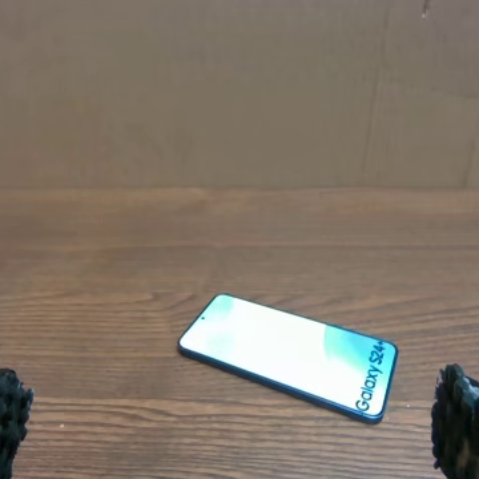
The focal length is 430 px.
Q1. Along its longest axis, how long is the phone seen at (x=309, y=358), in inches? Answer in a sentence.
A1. It comes to about 6.1 in.

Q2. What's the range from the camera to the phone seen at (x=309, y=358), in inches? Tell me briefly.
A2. Somewhere near 12.5 in.

